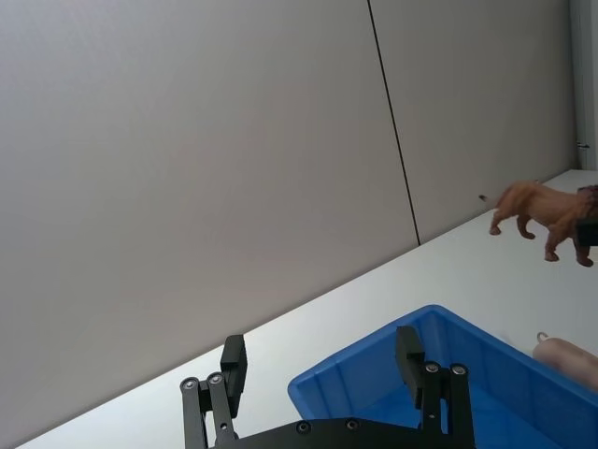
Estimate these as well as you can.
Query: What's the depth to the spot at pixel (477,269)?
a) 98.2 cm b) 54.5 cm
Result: b
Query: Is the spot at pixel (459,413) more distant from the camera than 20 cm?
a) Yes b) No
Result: b
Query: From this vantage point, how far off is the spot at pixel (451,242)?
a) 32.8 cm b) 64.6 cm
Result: b
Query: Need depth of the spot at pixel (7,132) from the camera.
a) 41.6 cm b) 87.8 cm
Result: a
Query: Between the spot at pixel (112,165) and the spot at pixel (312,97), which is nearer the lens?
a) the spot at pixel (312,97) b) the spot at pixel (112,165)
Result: b
